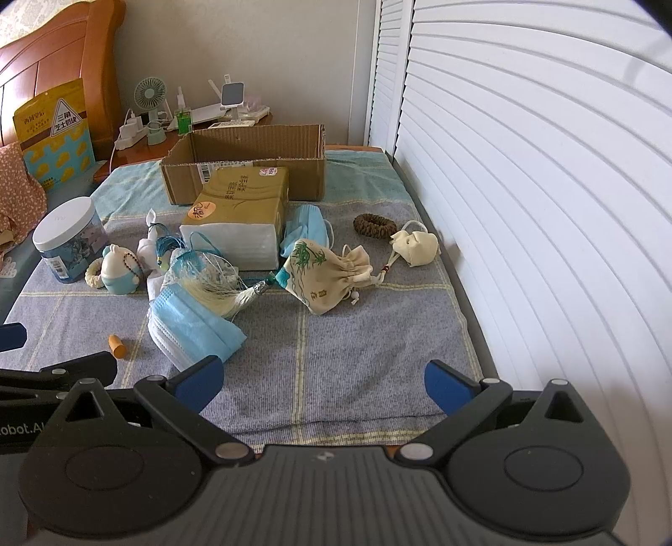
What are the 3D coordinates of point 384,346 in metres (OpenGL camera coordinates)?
(0.049, -0.049, -0.252)

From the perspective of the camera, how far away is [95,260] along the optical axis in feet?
1.005

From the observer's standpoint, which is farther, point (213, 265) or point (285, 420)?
point (213, 265)

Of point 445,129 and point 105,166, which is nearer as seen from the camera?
point 445,129

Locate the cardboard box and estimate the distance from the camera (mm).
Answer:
(248, 163), 361 mm

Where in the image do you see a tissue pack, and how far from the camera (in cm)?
[243, 219], 27.6 cm

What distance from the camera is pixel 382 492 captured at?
0.043 meters

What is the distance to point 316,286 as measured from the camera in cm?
27.0

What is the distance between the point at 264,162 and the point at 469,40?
0.942ft

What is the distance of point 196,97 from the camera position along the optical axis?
87.4 cm

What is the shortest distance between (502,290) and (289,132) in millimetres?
389

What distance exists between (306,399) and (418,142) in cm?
40.0

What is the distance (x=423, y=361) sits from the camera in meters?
0.243

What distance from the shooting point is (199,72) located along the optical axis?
2.661 feet

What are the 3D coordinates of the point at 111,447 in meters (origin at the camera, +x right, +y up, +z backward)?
(-0.044, -0.032, -0.046)

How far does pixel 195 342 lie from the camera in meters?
0.222

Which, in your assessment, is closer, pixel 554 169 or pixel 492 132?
pixel 554 169

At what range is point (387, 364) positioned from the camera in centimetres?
24.1

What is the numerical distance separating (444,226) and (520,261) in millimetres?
156
